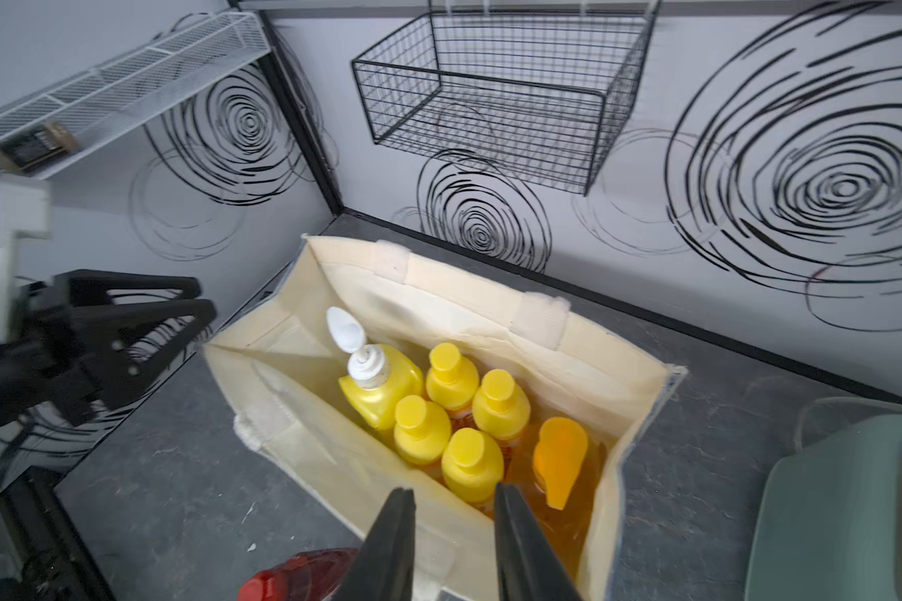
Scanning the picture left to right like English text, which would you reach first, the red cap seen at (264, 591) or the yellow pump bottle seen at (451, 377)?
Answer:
the red cap
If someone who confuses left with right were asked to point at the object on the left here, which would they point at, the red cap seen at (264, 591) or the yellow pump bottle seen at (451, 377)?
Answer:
the yellow pump bottle
